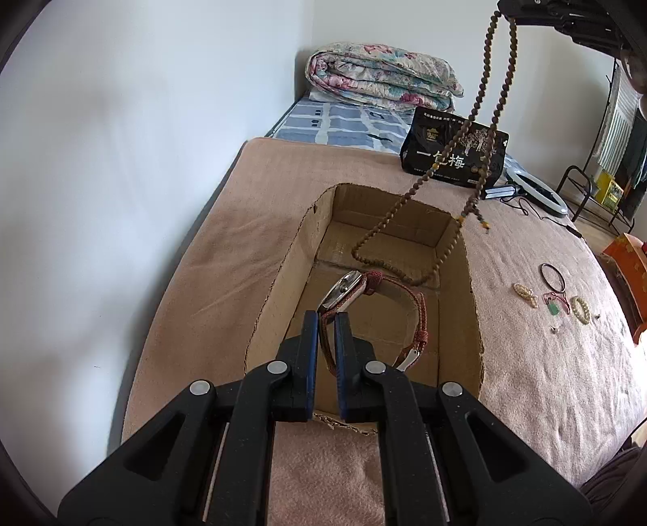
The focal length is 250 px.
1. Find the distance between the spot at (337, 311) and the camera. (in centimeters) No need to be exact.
about 12 centimetres
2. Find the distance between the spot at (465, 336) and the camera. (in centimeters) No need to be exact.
about 19 centimetres
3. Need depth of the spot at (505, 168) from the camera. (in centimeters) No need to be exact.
about 65 centimetres
